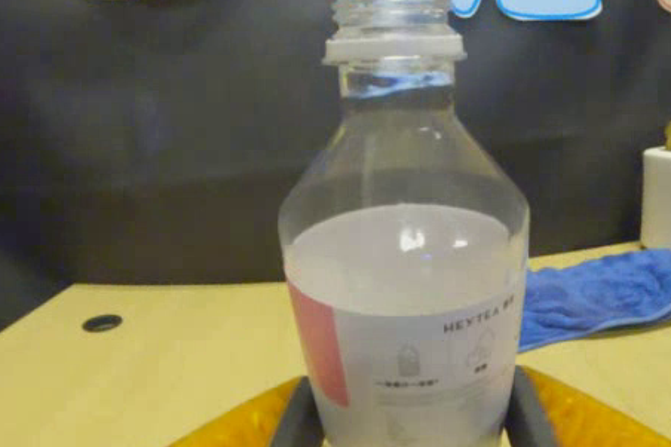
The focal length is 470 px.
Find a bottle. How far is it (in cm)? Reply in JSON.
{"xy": [406, 211], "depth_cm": 9.7}
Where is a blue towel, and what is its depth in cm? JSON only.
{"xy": [643, 285], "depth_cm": 47.2}
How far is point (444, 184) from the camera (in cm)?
10.0
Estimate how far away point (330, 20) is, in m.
0.60
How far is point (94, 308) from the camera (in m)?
0.55
